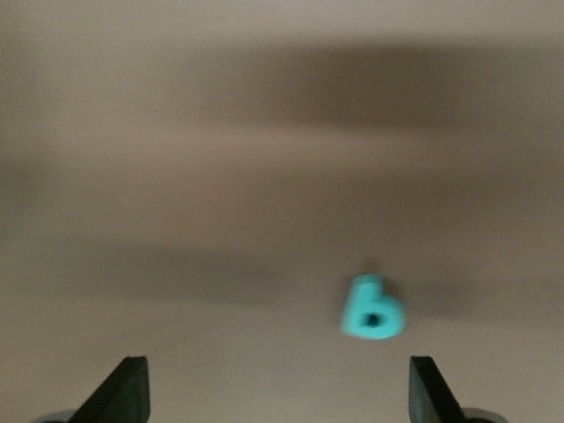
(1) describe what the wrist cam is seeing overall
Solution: A small teal piece shaped like a lowercase b sits on a plain tan surface, right of center in the lower half. Two dark gripper fingers show at the bottom edge, and soft shadows fall across the surface.
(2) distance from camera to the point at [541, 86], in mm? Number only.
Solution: 157
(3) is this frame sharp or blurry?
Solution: Blurry
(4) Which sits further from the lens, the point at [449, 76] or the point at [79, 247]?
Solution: point at [79, 247]
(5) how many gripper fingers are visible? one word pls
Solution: Two
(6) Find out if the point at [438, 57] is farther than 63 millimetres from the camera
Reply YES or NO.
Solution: YES.
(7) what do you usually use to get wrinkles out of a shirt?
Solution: An iron or steamer
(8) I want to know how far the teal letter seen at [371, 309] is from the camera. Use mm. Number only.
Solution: 206
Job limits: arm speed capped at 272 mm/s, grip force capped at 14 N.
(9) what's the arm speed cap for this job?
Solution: The arm speed is capped at 272 mm/s.
